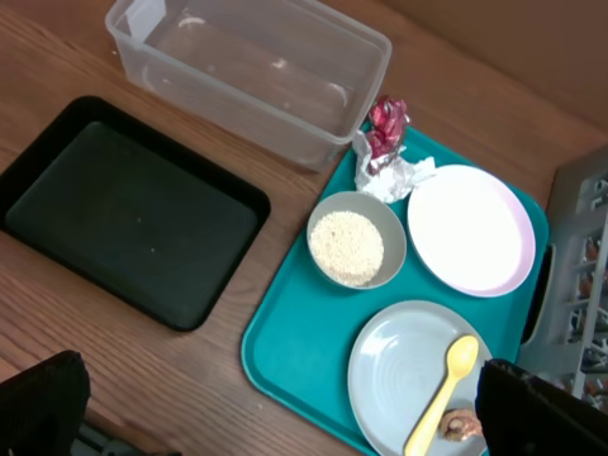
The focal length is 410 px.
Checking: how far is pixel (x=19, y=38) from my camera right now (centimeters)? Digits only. 52.6
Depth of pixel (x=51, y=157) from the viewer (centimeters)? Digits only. 47.0
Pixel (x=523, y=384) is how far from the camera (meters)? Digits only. 0.081
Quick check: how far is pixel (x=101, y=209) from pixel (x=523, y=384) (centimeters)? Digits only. 48.1
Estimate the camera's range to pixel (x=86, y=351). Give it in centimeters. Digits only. 41.8
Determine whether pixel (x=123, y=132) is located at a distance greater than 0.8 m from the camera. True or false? False
